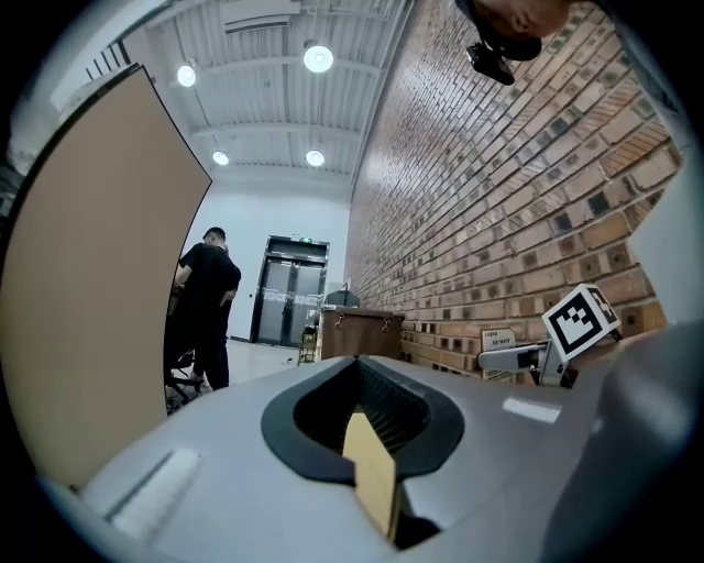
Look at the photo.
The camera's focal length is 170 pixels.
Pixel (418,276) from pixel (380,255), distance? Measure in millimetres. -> About 789 mm, straight-line.
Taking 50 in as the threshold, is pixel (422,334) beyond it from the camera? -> No.
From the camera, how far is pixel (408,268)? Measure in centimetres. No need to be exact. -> Maybe 102 cm.
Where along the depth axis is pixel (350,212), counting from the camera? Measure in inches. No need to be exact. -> That's 203 in.
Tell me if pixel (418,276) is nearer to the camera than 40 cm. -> No.
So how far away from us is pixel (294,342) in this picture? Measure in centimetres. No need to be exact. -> The depth is 421 cm.
